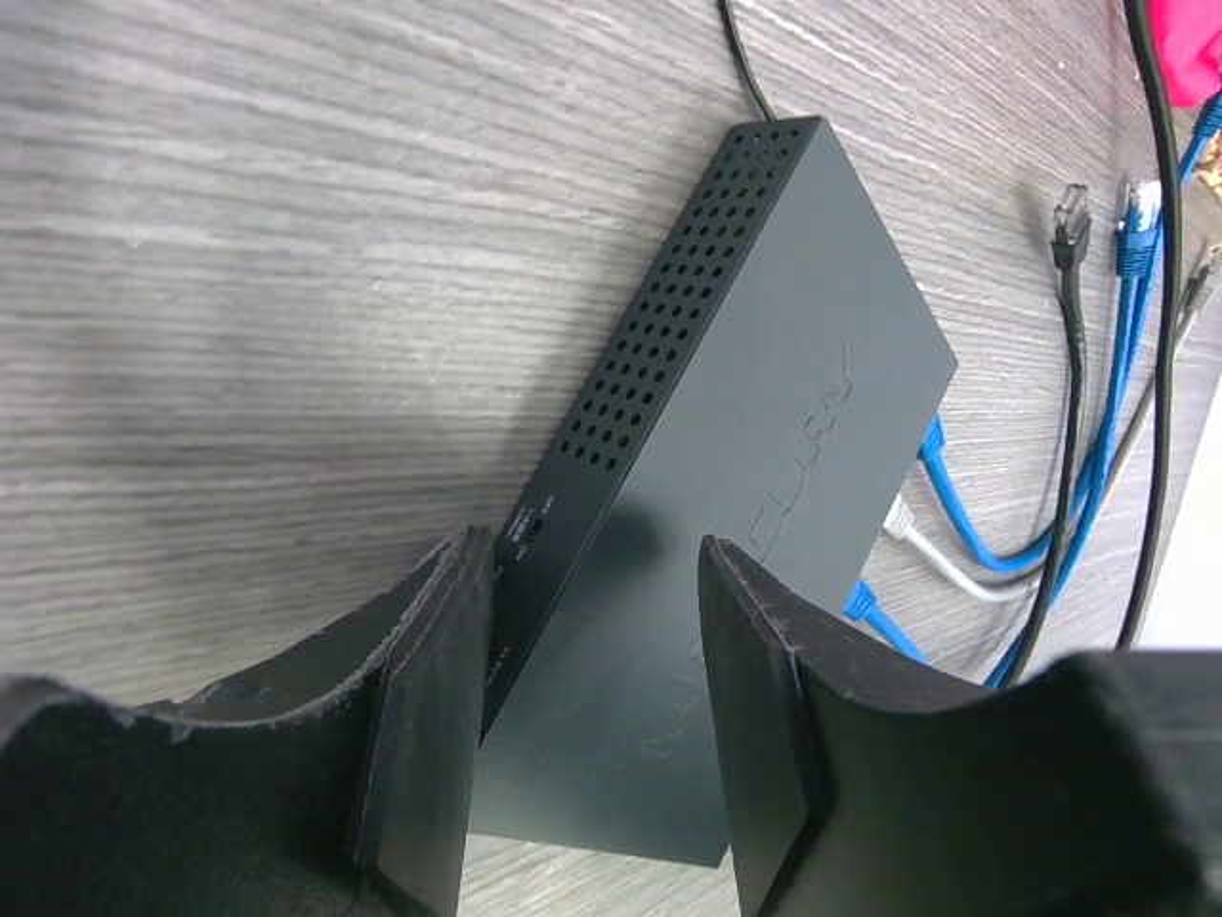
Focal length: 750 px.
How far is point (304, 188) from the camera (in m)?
0.12
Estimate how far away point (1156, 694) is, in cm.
3.4
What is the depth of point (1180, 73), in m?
0.32
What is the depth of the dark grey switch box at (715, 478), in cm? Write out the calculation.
True size ≈ 15.3 cm
Edge pixels: (541, 841), (859, 182)
Size in the image = sqrt((859 - 541)^2 + (841 - 182)^2) = 732 px
Depth = focal length * true size / size in the image = 750 * 15.3 / 732 = 15.7 cm
